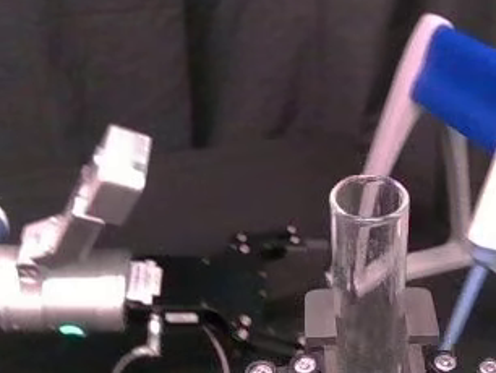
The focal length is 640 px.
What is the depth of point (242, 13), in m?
0.845
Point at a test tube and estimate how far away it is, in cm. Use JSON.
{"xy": [370, 203], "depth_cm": 14.1}
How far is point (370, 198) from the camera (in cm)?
14.1
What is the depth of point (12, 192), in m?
0.768
